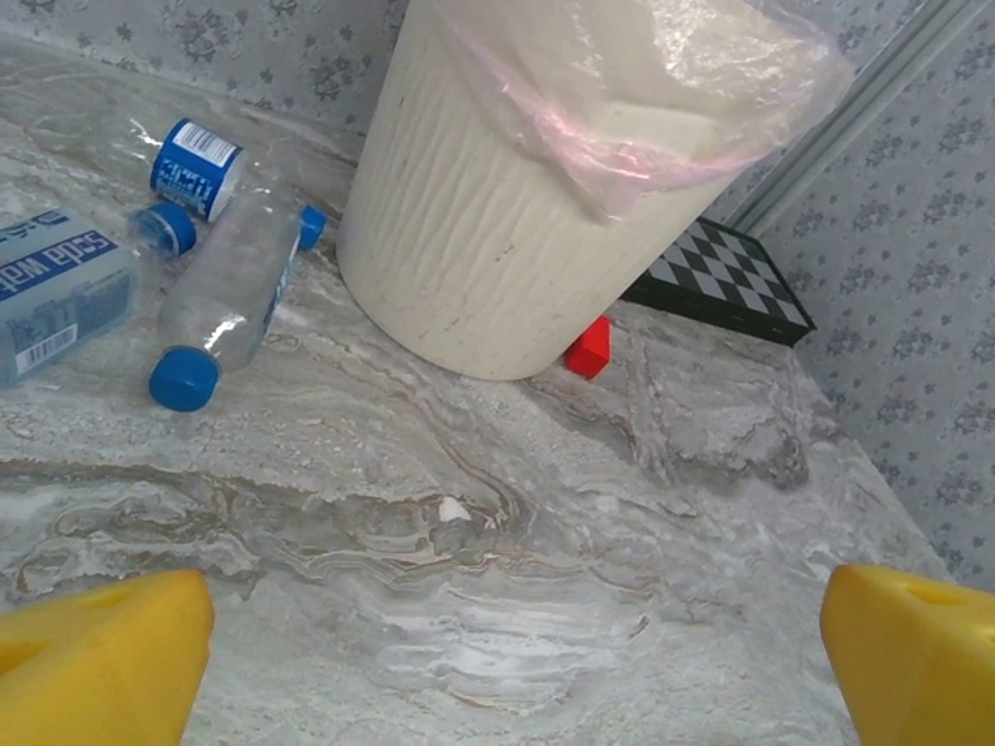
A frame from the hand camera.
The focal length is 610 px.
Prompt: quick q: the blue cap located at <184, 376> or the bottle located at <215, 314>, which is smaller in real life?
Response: the blue cap

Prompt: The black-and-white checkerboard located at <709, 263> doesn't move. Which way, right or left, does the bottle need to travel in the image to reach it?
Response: right

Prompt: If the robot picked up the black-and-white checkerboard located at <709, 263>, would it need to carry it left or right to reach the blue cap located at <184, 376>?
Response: left

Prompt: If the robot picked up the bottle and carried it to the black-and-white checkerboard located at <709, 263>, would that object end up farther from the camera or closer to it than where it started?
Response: farther

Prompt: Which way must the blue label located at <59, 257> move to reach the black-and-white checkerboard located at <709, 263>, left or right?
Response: right

